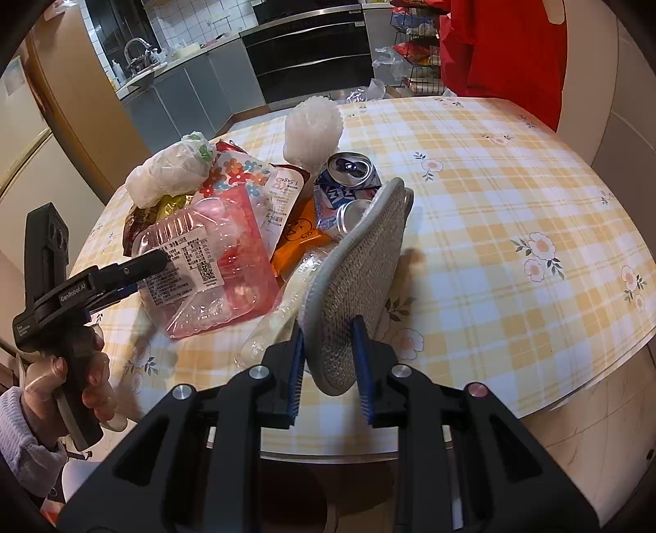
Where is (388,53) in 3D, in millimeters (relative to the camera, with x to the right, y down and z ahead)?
(342, -1208, 1050)

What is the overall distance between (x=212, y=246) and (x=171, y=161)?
10.7 centimetres

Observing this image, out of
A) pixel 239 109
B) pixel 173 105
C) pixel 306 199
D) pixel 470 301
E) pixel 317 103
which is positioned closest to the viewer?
pixel 470 301

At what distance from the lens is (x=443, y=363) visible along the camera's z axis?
0.175m

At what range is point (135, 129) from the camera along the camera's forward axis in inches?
32.34

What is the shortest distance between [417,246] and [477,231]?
72 millimetres

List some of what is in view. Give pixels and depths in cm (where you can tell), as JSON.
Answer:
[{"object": "long clear wrapper", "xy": [283, 312]}, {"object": "white foam net", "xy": [314, 131]}, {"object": "orange packet", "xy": [299, 238], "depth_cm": 25.0}]

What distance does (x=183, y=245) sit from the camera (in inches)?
7.60

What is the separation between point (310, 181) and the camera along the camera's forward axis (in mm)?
293

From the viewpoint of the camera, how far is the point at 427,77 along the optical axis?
1043 mm

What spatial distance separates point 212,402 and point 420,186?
0.303 meters

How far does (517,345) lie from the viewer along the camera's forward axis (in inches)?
6.43

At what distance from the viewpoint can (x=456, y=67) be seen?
524 millimetres

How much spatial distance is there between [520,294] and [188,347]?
337 millimetres

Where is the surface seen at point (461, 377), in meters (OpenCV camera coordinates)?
(0.104, 0.090, 0.165)

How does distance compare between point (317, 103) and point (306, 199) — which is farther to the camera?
point (306, 199)

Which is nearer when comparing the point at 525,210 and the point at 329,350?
the point at 329,350

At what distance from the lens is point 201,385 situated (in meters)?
0.201
